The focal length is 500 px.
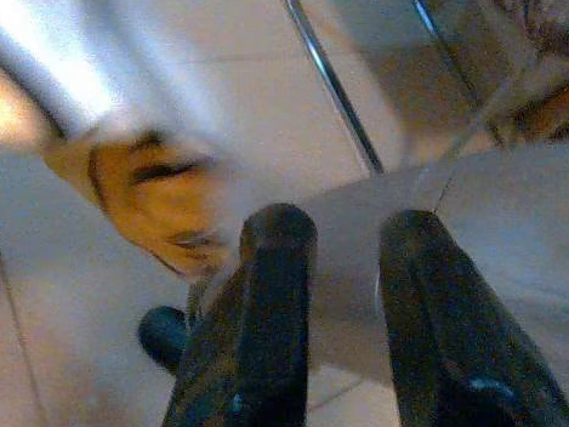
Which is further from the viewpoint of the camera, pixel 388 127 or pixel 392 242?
pixel 388 127

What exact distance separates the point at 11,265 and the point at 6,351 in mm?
96

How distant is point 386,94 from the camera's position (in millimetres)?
985

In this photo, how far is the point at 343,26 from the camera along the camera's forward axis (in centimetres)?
101.0

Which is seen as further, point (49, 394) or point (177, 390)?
point (49, 394)

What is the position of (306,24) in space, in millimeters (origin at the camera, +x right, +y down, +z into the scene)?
(42, -361, 932)

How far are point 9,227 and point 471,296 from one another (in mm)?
637

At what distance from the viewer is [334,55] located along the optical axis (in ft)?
3.145

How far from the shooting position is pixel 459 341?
63 mm

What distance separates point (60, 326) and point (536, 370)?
61.5 cm

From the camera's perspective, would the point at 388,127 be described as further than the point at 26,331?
Yes

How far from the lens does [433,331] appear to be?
0.213 feet

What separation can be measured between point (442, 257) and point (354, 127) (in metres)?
0.839

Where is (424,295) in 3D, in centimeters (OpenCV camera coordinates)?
(2.0, 1.2, 7.1)

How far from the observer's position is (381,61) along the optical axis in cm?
101.9

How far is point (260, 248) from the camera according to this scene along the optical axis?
84 millimetres

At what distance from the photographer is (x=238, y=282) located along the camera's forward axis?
7.8 centimetres
